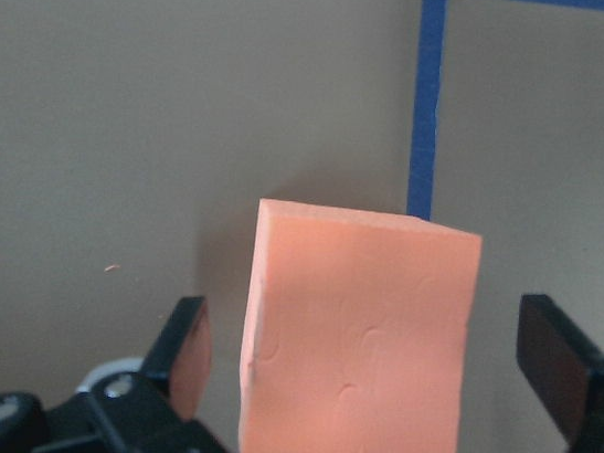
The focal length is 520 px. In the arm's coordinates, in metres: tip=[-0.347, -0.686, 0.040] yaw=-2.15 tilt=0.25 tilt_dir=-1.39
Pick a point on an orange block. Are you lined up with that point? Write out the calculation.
Orange block: at (361, 295)
Spot straight below the gripper: (361, 311)
Error right in the image ≈ -0.006 m
Error up in the image ≈ 0.011 m
Image right, in the arm's axes = (cos(yaw), sin(yaw)) = (cos(-2.15), sin(-2.15)) = (-0.547, -0.837)
Image up, in the arm's axes = (-sin(yaw), cos(yaw)) = (0.837, -0.547)
Move = error right · image right + error up · image up = -0.006 · (-0.547, -0.837) + 0.011 · (0.837, -0.547) = (0.012, -0.001) m
New position = tip + move = (-0.347, -0.686) + (0.012, -0.001) = (-0.335, -0.687) m
Distance to move = √(0.012² + (-0.001)²) = 0.012 m
Lined up (within 0.02 m)? 0.012 < 0.02, so yes
